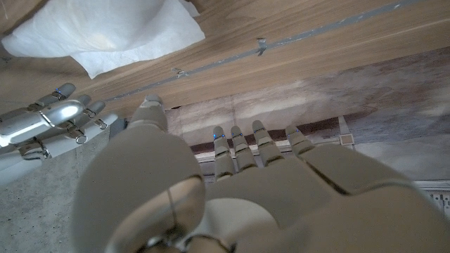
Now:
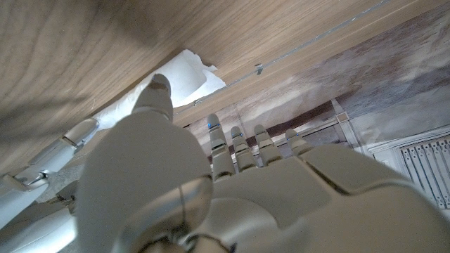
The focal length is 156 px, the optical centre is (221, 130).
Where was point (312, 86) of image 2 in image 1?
[320, 97]
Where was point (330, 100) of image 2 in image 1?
[337, 117]
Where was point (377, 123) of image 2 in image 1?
[385, 156]
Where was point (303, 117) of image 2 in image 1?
[303, 129]
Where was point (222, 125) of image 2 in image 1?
[214, 116]
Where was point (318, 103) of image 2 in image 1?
[323, 117]
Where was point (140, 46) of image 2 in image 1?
out of view
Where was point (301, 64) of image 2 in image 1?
[314, 64]
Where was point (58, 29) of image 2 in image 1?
out of view
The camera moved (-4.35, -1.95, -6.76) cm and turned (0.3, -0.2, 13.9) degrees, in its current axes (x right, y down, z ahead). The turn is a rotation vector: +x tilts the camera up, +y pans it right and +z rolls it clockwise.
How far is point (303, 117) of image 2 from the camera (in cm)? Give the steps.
In image 1: (303, 129)
Lens distortion: small
Without the rotation = (303, 129) rotated by (-0.3, 0.2, -13.9) degrees = (301, 110)
Shift in y = 110 − 117 = -7 px, too small to triangulate
Estimated depth ≈ 53.2 cm
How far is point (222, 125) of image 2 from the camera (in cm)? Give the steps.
In image 1: (214, 116)
Lens distortion: small
Without the rotation = (214, 116) rotated by (-0.3, 0.2, -13.9) degrees = (211, 119)
Shift in x = 211 − 222 = -11 px
Pixels from centre = 211 − 221 = -10 px
Depth = (focal length × move right − pixels from centre × move ahead) / shift = (156 × (-4.35) − (-10) × (-6.76)) / (-11) = (-678.6 − 67.6) / (-11) = -746.2 / (-11) = 67.8 cm
